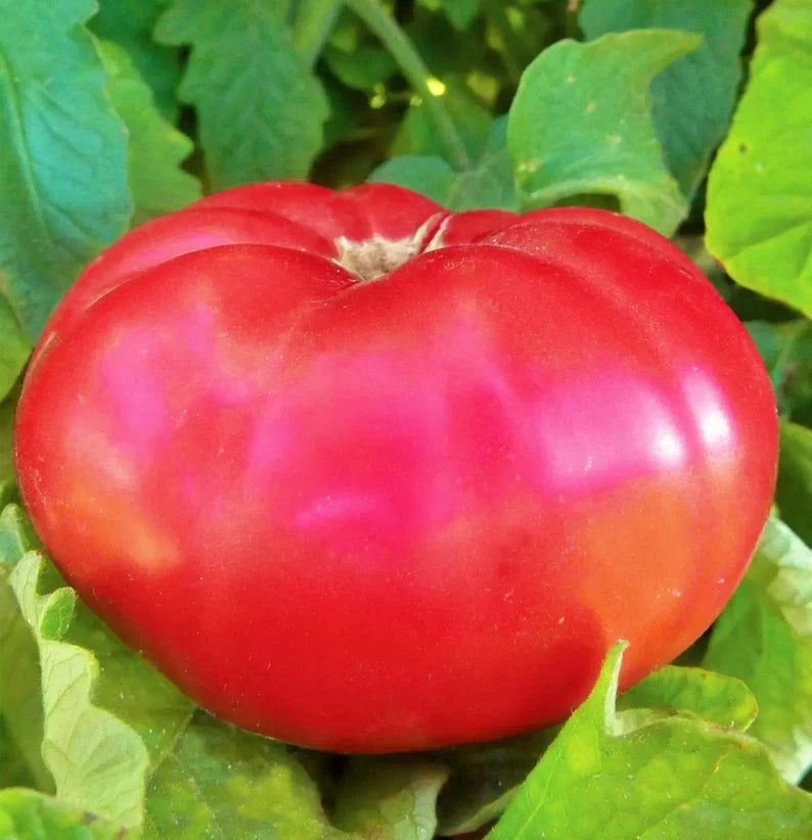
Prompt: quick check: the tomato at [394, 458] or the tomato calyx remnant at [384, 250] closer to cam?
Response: tomato

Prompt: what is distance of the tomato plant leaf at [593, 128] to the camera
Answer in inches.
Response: 11.4

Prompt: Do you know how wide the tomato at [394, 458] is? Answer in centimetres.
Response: 10.8

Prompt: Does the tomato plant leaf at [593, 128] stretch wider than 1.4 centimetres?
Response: yes

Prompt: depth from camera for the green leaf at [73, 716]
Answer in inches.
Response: 7.9

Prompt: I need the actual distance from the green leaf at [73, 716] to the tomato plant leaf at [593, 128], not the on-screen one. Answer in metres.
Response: 0.154

